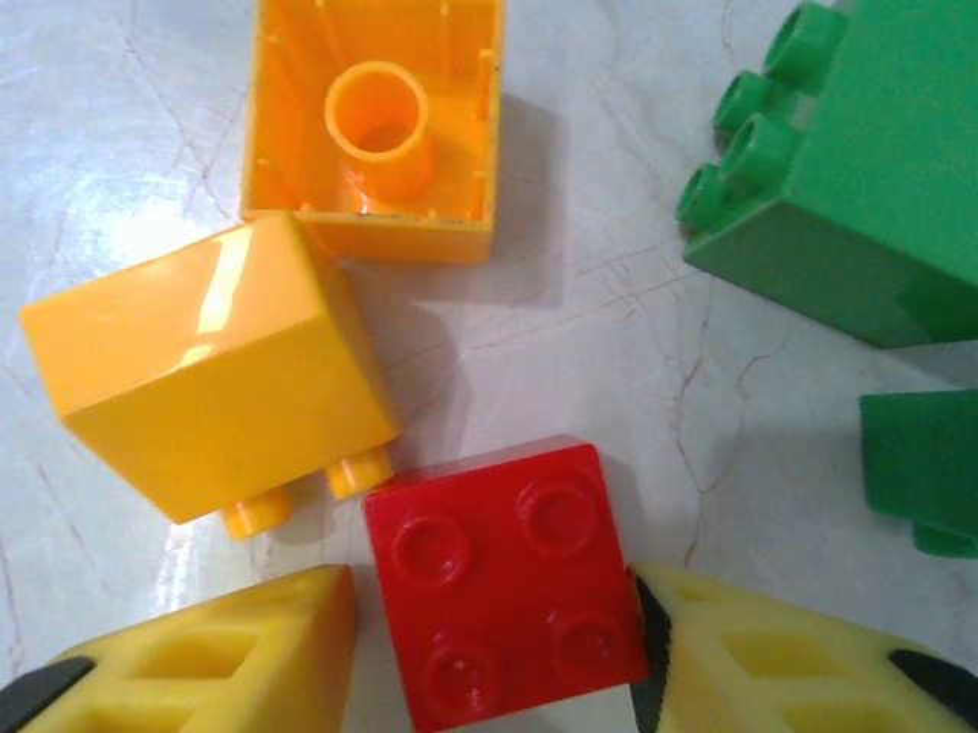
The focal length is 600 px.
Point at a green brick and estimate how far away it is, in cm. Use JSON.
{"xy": [848, 176], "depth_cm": 6.9}
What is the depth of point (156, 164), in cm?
9.6
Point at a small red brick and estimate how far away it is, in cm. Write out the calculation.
Position in the image: (505, 588)
Opposite edges: (385, 611), (623, 553)
Size in the image = sqrt((623 - 385)**2 + (611 - 553)**2) = 245 px
True size ~ 3.1 cm
Distance = focal length * true size / size in the image = 600 * 3.1 / 245 = 7.6 cm
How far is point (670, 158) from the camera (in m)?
0.099
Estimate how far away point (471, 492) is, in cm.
7.8
